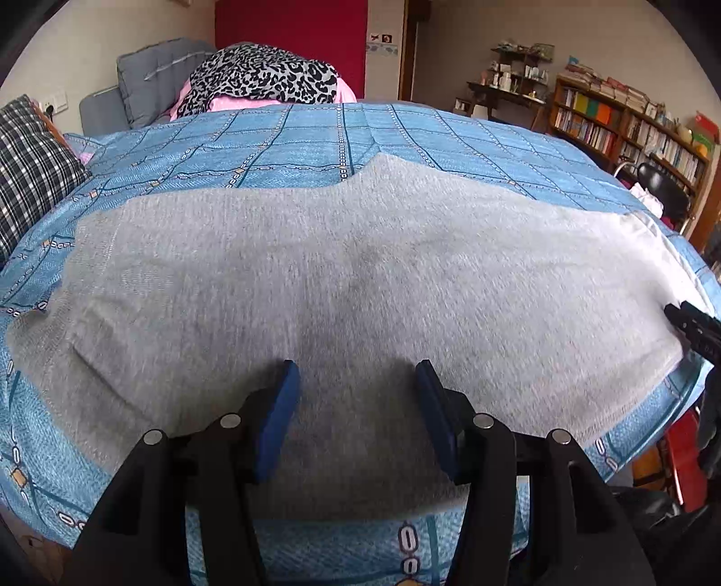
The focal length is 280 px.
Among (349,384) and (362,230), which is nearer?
(349,384)

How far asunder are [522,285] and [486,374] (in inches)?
3.02

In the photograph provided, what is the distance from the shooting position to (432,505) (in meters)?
0.085

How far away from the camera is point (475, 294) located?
15.4cm

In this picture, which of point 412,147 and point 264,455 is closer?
point 264,455

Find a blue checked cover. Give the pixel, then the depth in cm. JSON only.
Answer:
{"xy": [316, 135], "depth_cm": 44.2}

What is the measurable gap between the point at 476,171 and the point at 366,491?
427mm

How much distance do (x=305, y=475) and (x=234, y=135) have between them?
0.592m

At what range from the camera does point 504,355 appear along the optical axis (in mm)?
127

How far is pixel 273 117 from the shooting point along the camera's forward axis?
0.523m

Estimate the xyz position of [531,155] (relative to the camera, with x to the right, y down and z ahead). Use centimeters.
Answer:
(44.1, -35.9, 52.9)

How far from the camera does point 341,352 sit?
123 mm

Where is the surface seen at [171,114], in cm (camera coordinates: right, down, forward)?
(-95.2, -93.9, 94.5)

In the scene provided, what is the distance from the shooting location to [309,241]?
17.8 cm

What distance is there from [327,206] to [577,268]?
0.718 ft

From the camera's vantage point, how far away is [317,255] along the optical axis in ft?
0.546

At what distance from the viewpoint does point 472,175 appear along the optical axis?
13.80 inches

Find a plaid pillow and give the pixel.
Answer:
[32, 176]

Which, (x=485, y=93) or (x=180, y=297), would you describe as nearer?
(x=180, y=297)
